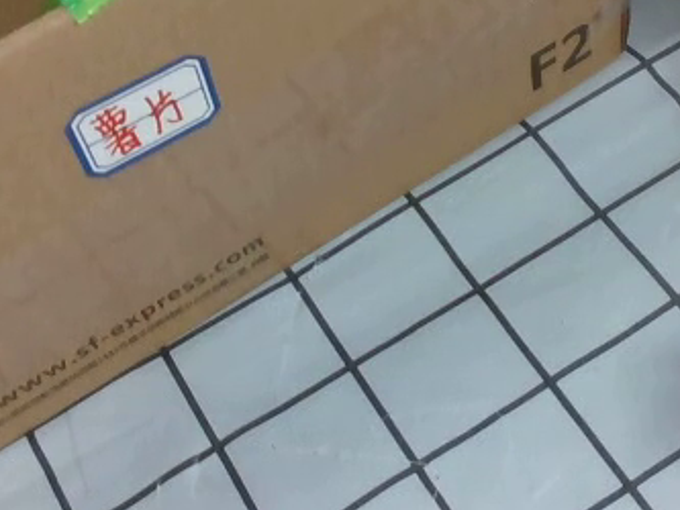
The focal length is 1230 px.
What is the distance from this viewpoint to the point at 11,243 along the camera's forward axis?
12.78 inches

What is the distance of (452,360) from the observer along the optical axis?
395mm

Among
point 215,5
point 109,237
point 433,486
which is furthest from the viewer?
point 433,486

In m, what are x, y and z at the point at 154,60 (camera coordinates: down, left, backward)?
(-0.048, 0.046, -0.305)

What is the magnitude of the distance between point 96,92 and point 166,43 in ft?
0.07

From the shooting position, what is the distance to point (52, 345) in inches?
14.65

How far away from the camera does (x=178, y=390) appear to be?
0.41 metres

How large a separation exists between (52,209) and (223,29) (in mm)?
65

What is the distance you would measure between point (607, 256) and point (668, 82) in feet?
0.25

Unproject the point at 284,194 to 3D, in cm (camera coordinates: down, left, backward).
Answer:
(-1.9, 1.7, -38.2)

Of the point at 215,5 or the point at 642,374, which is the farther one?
the point at 642,374

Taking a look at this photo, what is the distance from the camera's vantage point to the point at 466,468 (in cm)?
37.6

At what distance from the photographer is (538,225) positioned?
0.42 metres

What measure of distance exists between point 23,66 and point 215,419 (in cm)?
15.3

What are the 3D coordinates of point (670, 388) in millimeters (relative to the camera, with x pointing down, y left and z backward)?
(41, -102, -377)

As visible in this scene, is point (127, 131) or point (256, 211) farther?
point (256, 211)

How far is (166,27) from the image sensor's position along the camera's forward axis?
0.30m

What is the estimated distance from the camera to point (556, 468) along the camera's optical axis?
0.37 m

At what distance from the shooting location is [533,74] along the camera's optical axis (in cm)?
41.7

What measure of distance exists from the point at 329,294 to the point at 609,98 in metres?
0.12

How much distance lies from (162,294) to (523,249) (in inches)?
4.74

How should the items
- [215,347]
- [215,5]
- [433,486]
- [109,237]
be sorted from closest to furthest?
[215,5], [109,237], [433,486], [215,347]

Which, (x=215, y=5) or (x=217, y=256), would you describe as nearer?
(x=215, y=5)
